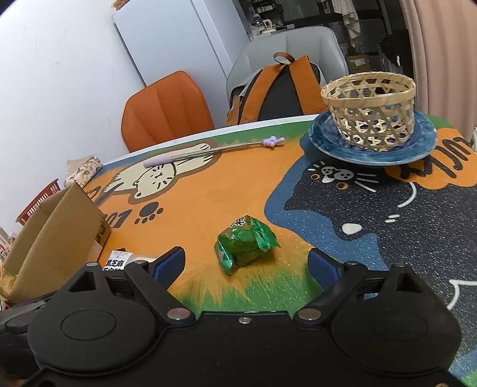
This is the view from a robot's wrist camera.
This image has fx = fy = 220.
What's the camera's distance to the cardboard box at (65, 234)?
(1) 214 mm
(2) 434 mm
(1)
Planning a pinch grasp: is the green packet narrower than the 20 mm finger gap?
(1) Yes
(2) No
(2)
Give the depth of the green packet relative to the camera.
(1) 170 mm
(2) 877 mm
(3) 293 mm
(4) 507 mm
(1)
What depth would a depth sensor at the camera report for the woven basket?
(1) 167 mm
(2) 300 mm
(1)
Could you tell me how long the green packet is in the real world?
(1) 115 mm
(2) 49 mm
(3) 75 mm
(2)
